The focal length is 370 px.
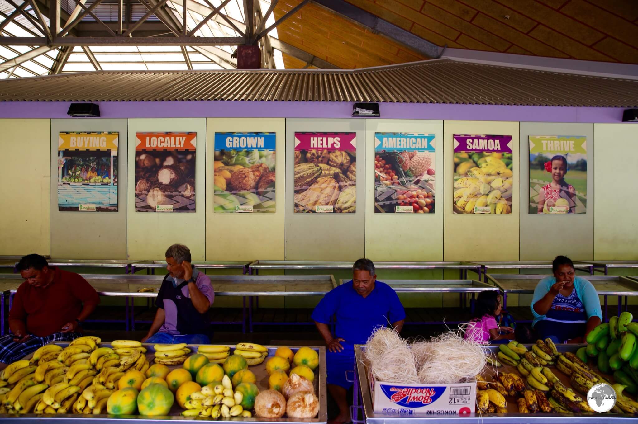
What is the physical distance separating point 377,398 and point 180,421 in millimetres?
950

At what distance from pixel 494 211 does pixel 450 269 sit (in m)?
1.22

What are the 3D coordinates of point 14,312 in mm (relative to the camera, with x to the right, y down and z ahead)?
(-2967, 975, 3590)

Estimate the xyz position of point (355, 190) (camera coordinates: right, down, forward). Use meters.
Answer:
(0.61, -0.36, 6.16)

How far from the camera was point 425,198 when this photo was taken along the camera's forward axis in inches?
243

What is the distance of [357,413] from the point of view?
2775 millimetres

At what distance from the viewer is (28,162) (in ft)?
20.3

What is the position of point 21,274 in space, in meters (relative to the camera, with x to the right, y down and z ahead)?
(-2.78, 0.58, 3.45)

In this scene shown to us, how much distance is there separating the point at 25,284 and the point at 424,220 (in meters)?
5.36

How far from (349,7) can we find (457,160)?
4.56 m

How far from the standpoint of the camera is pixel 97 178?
20.3ft

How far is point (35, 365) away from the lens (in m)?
2.31

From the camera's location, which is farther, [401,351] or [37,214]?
[37,214]

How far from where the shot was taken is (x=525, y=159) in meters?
6.23

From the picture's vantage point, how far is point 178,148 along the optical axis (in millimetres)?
6176

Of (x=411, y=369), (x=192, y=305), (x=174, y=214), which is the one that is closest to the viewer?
(x=411, y=369)

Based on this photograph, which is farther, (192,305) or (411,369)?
(192,305)

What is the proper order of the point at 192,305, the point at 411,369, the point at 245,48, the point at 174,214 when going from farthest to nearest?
the point at 245,48
the point at 174,214
the point at 192,305
the point at 411,369

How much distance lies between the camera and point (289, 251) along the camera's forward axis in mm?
6195

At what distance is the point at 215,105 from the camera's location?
6.15m

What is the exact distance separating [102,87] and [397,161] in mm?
5327

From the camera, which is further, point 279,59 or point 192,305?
point 279,59

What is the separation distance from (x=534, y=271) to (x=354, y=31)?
22.0 ft
